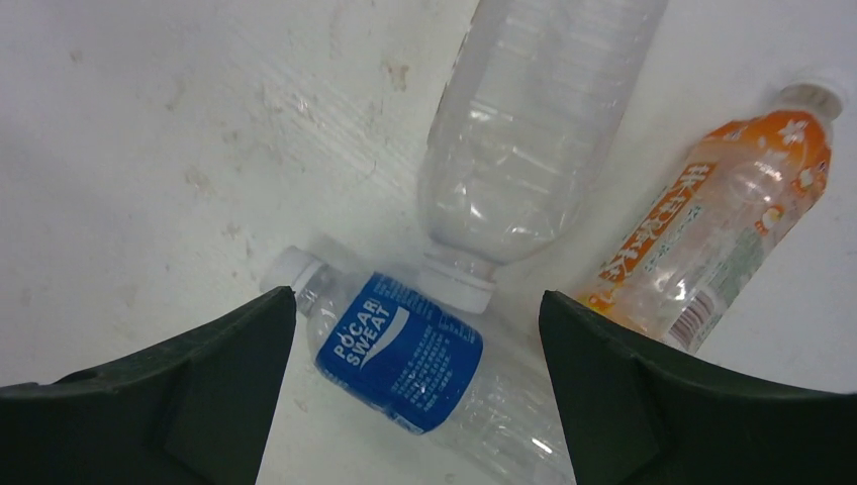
(1) Passing an item from the spot of the blue label near x=400, y=354 to the spot of the bottle near x=552, y=53, which image direction does it move: right or left?
Solution: Right
(2) If a robot asked for the leftmost of the blue label near x=400, y=354 and the bottle near x=552, y=53 picked the blue label near x=400, y=354, did it make a mistake?
Solution: No
